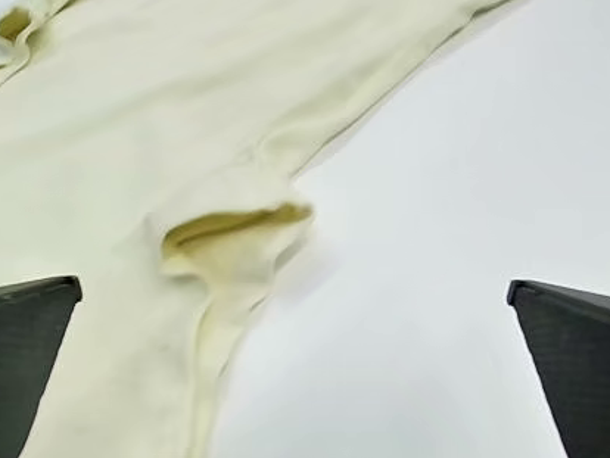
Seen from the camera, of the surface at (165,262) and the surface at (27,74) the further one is the surface at (27,74).
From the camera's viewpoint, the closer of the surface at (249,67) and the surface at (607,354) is the surface at (607,354).
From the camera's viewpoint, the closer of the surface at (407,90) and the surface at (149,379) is the surface at (149,379).
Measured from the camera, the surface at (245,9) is 0.300 metres away.
